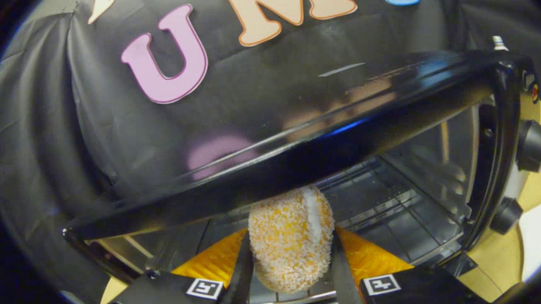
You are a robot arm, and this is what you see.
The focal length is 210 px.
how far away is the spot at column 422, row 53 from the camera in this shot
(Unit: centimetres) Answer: 45.0 cm
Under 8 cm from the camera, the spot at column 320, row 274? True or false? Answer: false
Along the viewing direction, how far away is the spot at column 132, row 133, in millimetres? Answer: 618 mm
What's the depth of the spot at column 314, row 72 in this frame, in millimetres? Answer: 513 mm
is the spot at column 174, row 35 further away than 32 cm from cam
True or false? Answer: true
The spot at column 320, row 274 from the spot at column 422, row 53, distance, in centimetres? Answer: 72.1 cm
